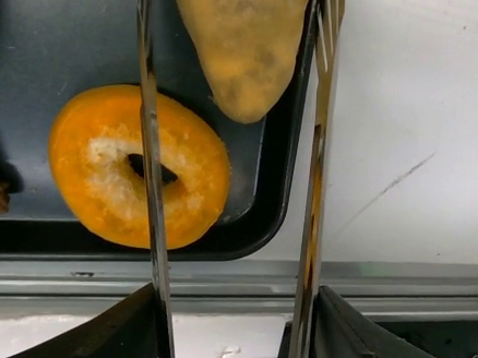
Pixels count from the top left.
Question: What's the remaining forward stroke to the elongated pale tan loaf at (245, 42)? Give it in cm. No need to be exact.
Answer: 12

